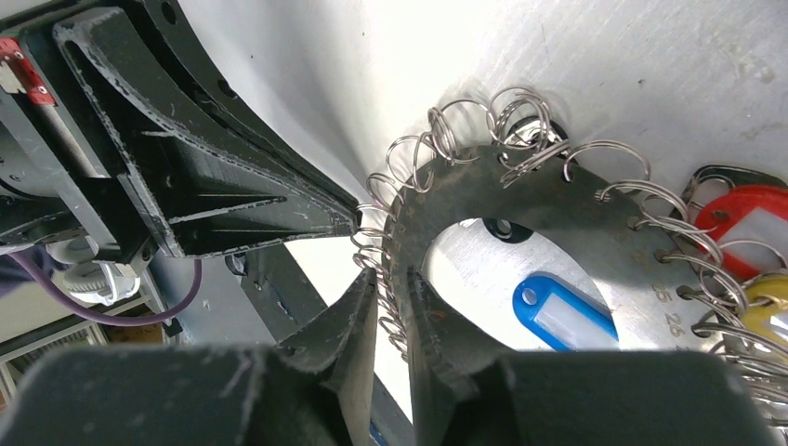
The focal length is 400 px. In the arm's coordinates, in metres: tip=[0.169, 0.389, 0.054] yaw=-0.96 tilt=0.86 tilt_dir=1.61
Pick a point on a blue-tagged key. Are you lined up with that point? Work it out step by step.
Blue-tagged key: pixel (554, 311)
Going straight down, the gripper lands at: (433, 244)
Gap right in the image ≈ 0.054 m
Gap up in the image ≈ -0.003 m
Image right, in the arm's axes = (cos(yaw), sin(yaw)) = (cos(-0.96), sin(-0.96)) = (0.574, -0.819)
Image up, in the arm's axes = (-sin(yaw), cos(yaw)) = (0.819, 0.574)
Move = gap right × image right + gap up × image up = 0.054 × (0.574, -0.819) + (-0.003) × (0.819, 0.574) = (0.029, -0.046) m
New position = tip + move = (0.169, 0.389) + (0.029, -0.046) = (0.198, 0.343) m
Length of the move = √(0.029² + (-0.046)²) = 0.054 m
Lined up (within 0.02 m)? 0.054 ≥ 0.02, so no
